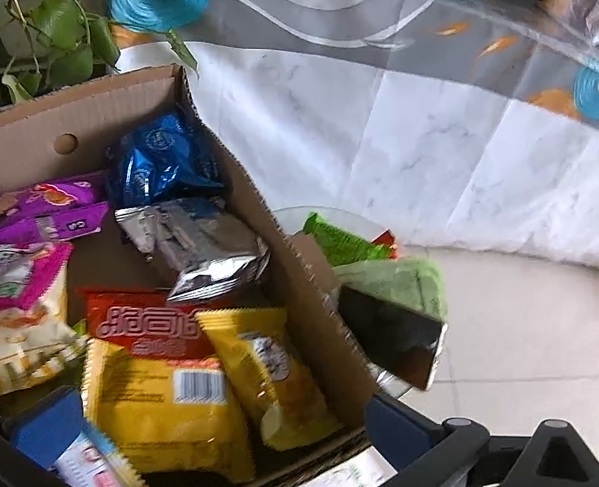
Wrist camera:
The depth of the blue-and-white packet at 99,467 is 15 cm.
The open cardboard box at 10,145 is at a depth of 27 cm.
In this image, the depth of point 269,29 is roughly 44 cm.
